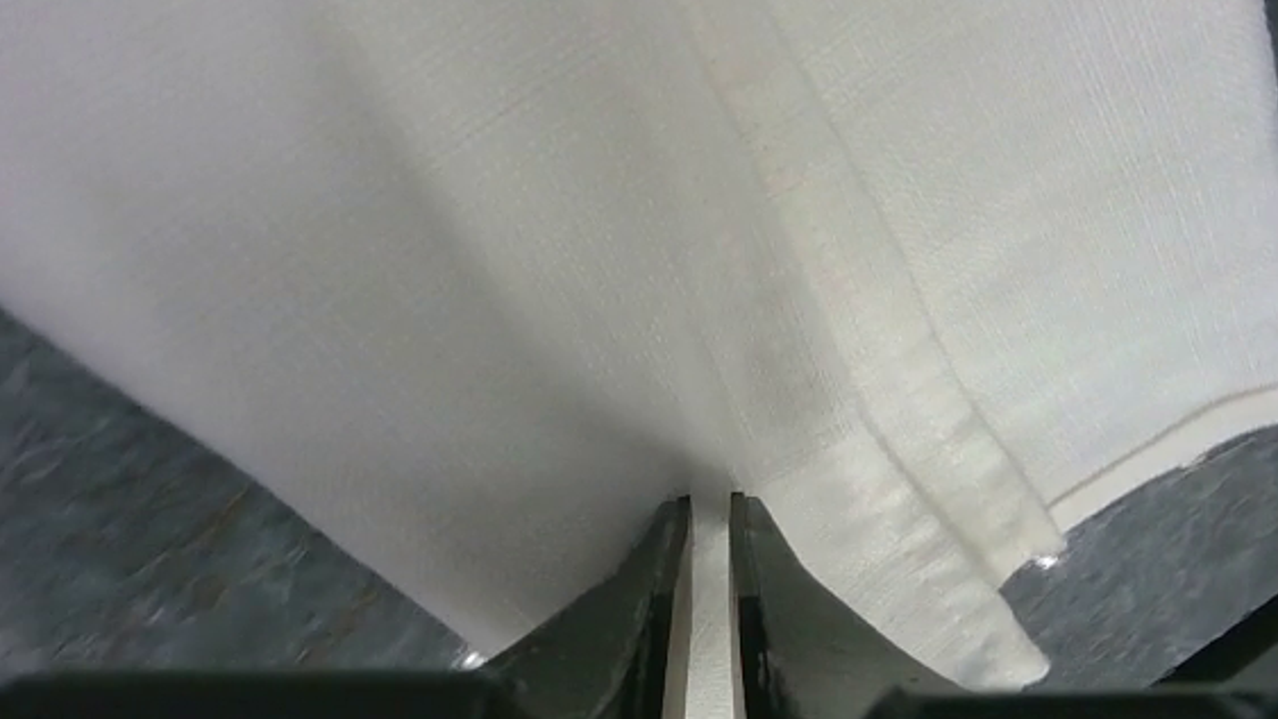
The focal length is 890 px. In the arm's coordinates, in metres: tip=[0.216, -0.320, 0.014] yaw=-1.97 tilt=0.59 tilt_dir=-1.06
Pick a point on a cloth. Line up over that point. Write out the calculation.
Cloth: pixel (518, 202)
Where the gripper would land: (700, 512)
Offset right in the image ≈ -0.026 m
Offset up in the image ≈ 0.054 m
Image right, in the arm's axes = (cos(yaw), sin(yaw)) = (cos(-1.97), sin(-1.97)) = (-0.389, -0.921)
Image up, in the arm's axes = (-sin(yaw), cos(yaw)) = (0.921, -0.389)
Move = offset right × image right + offset up × image up = -0.026 × (-0.389, -0.921) + 0.054 × (0.921, -0.389) = (0.060, 0.003) m
Target = tip + move = (0.216, -0.320) + (0.060, 0.003) = (0.276, -0.317) m
Length of the move = √(0.060² + 0.003²) = 0.060 m
Lined up before moving (within 0.02 m)? 0.060 ≥ 0.02, so no
